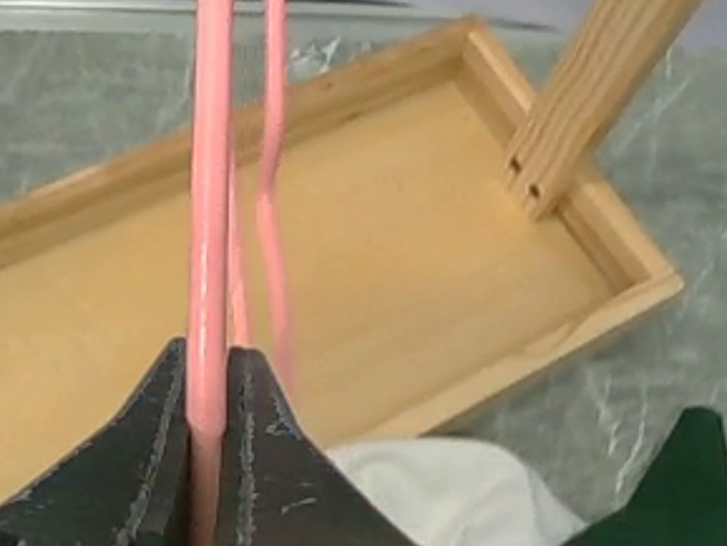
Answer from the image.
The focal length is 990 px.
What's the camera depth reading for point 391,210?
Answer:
About 66.3 centimeters
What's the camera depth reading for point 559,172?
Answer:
About 63.0 centimeters
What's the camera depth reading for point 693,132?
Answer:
About 74.6 centimeters
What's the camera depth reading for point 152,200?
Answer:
About 62.4 centimeters
